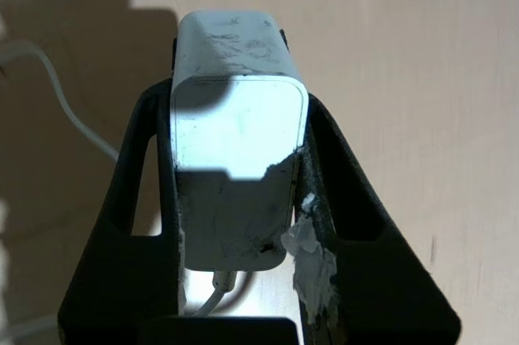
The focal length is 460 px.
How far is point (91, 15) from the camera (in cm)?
27.1
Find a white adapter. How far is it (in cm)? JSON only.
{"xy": [237, 94], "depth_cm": 10.1}
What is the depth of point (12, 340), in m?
0.236
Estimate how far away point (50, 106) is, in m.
0.258
